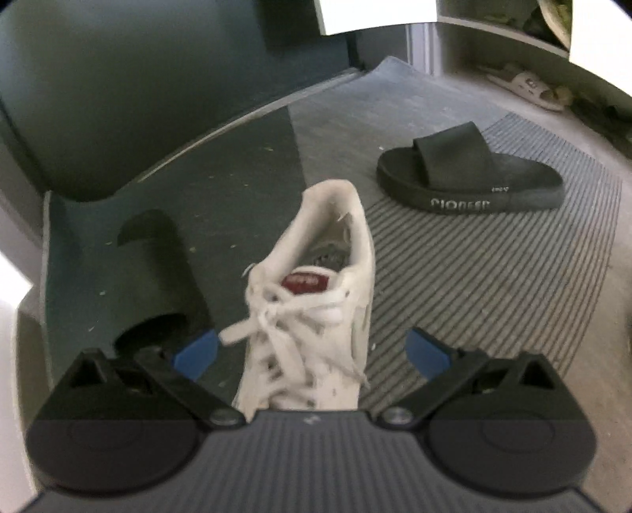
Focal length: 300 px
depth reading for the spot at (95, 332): 12.1 inches
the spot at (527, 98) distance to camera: 20.4 inches
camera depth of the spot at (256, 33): 19.7 inches
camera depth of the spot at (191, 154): 20.7 inches
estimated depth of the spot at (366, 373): 9.3 inches
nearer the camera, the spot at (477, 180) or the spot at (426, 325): The spot at (426, 325)
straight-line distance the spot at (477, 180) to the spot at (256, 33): 22.1 inches
